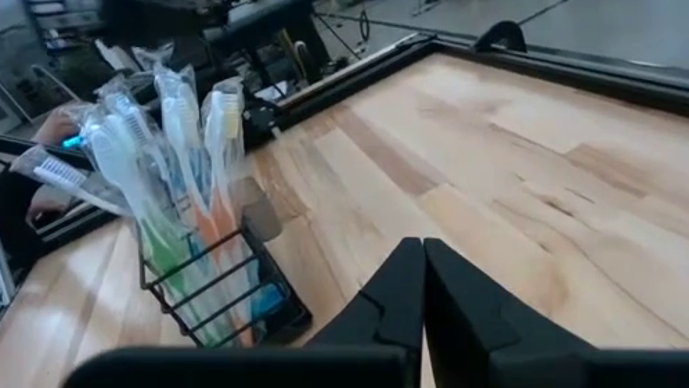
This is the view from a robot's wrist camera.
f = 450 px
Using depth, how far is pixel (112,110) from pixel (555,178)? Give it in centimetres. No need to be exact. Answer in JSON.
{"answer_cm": 34}
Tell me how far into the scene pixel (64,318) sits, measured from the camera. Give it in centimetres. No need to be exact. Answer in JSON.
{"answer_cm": 53}
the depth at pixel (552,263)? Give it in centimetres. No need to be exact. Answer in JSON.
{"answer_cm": 30}
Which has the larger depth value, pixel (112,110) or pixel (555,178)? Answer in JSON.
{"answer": "pixel (555,178)"}
